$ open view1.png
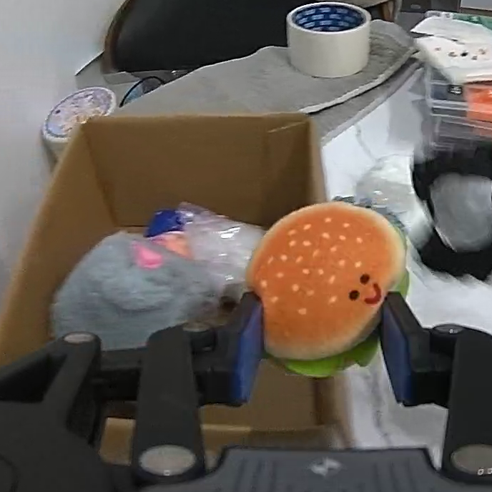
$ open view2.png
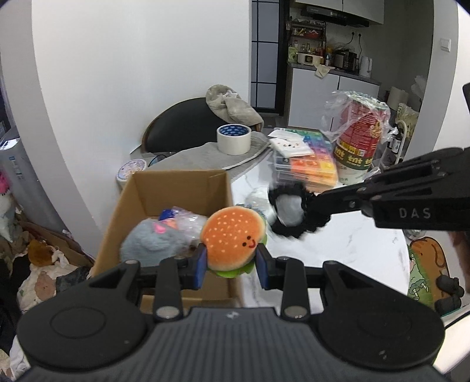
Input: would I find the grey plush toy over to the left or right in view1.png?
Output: Left.
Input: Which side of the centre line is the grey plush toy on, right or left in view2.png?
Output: Left.
